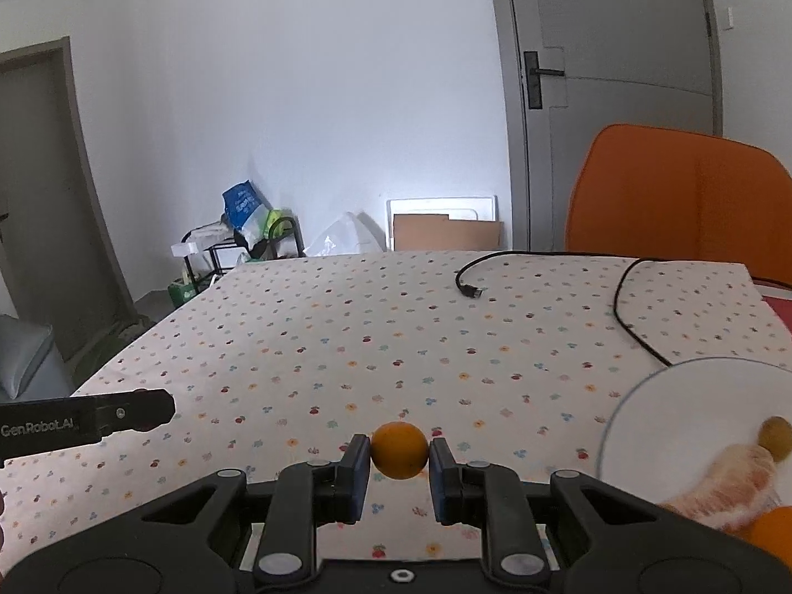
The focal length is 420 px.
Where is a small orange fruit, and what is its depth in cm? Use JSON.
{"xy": [397, 444], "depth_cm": 12.9}
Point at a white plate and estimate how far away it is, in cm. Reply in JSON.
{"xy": [699, 406], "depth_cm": 19.7}
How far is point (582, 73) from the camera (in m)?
1.174
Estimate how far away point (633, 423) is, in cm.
18.6
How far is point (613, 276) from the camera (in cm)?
39.8
